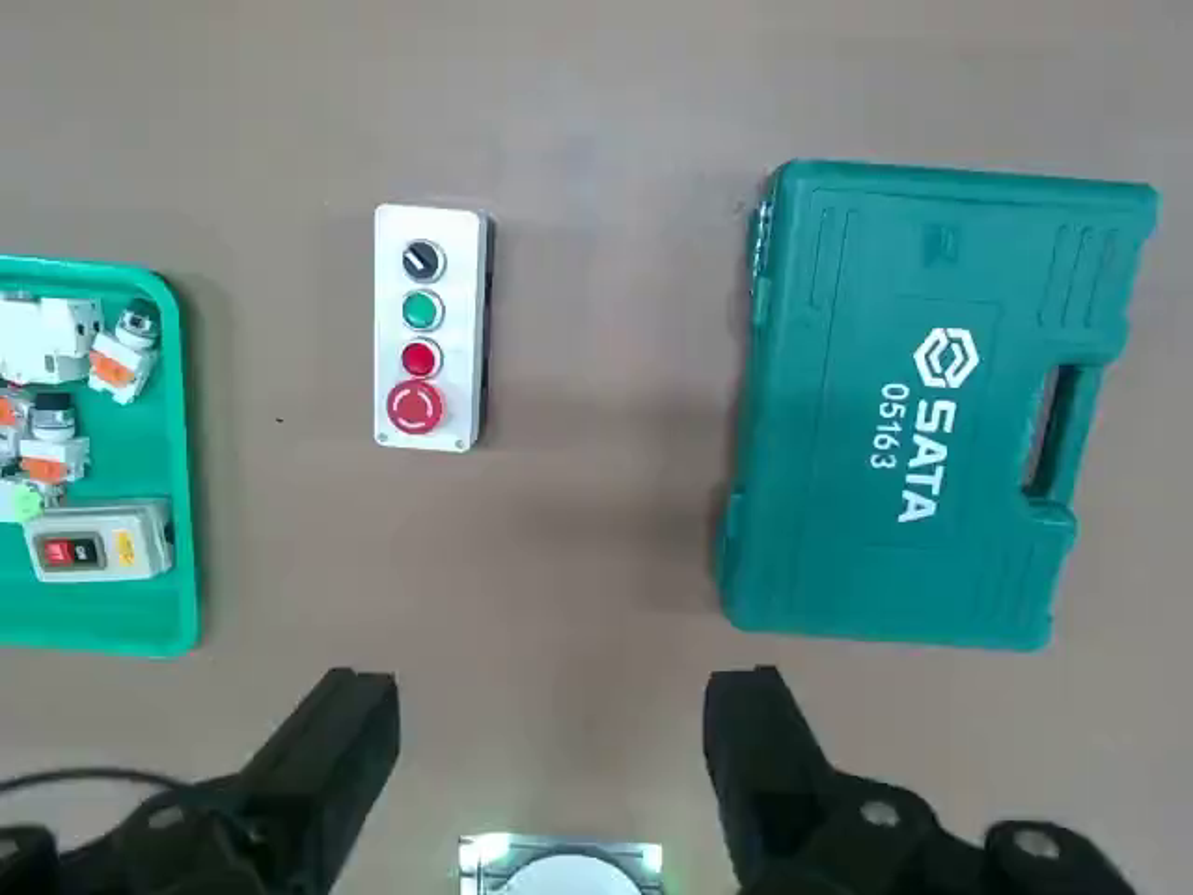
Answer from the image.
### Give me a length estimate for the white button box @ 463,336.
16.7 centimetres.

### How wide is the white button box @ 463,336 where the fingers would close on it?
7.9 centimetres.

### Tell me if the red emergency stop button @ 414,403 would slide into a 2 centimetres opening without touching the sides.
No.

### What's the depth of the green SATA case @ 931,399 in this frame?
50.5 centimetres.

